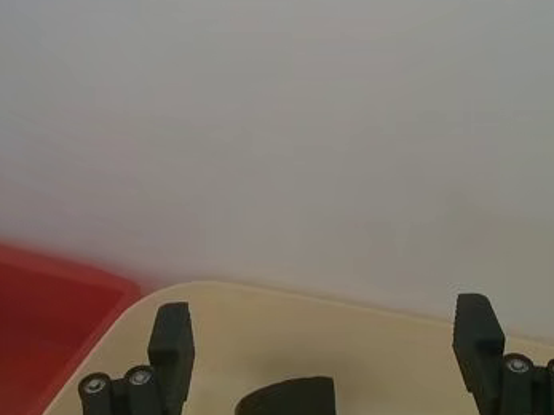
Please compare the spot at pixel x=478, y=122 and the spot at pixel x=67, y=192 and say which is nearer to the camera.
The spot at pixel x=478, y=122.
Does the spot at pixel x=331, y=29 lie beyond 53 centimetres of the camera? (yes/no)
No.
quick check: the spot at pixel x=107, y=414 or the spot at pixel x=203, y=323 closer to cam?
The spot at pixel x=107, y=414.
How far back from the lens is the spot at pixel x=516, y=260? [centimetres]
34.7 centimetres.
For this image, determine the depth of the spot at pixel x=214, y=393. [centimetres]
41.9 centimetres.
